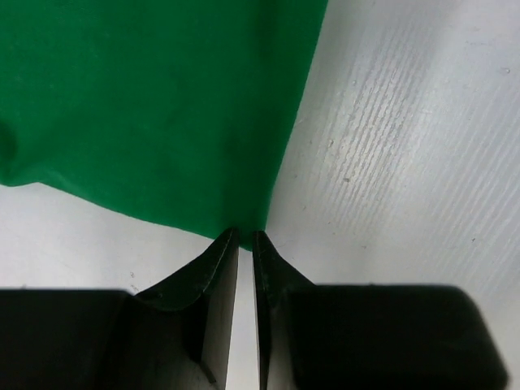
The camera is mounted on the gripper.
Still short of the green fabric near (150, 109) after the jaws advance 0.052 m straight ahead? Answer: No
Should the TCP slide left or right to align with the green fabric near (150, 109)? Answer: Left
